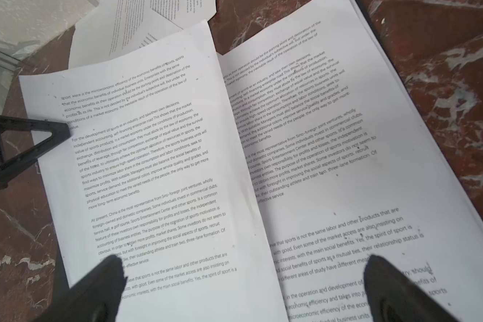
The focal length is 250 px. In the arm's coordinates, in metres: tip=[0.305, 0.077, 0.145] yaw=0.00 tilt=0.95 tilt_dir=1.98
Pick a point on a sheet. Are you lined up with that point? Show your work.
Sheet: pixel (360, 192)
Where the gripper would land, going straight down: (317, 245)
Gap right in the picture ~ 0.039 m
Gap up in the picture ~ 0.039 m
Picture right, in the arm's axes = (cos(yaw), sin(yaw)) = (cos(0.00), sin(0.00)) = (1.000, 0.000)
Picture up, in the arm's axes = (-sin(yaw), cos(yaw)) = (0.000, 1.000)
Move = gap right * picture right + gap up * picture up = 0.039 * (1.000, 0.000) + 0.039 * (0.000, 1.000) = (0.039, 0.039) m
Goal = tip + move = (0.305, 0.077) + (0.039, 0.039) = (0.344, 0.116) m
Length of the move = sqrt(0.039**2 + 0.039**2) = 0.055 m
Lined up (within 0.02 m)? 0.055 >= 0.02, so no
